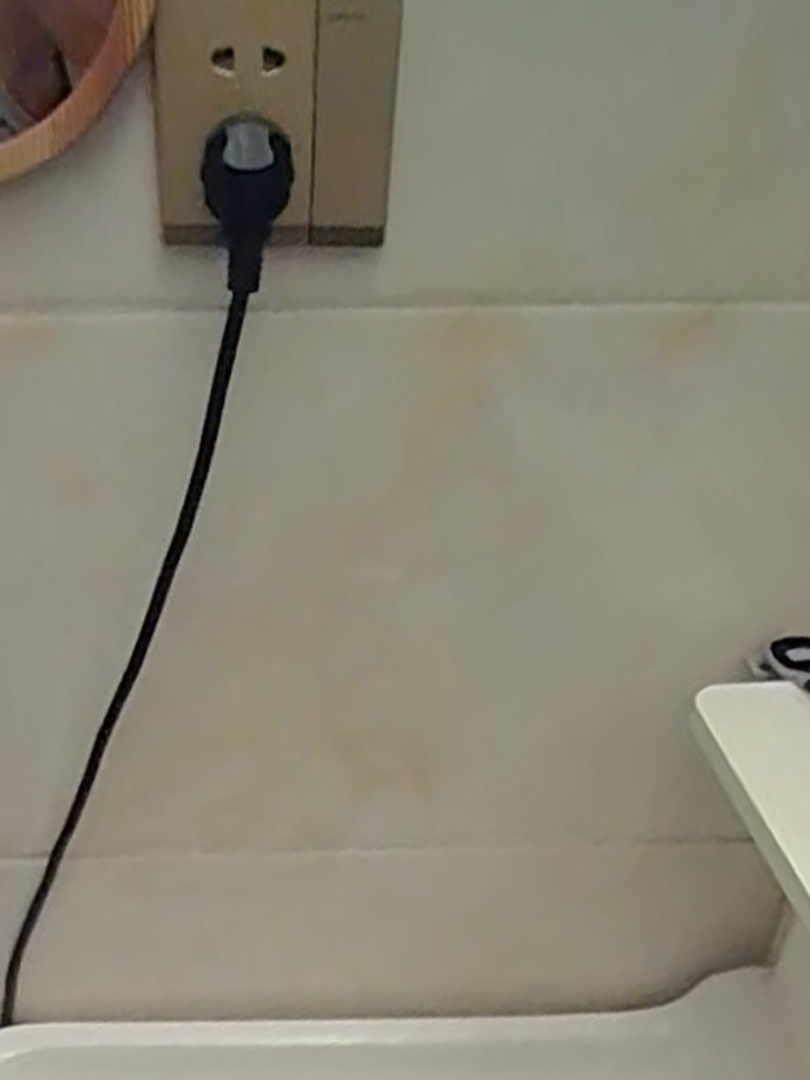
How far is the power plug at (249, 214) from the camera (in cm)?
36.2
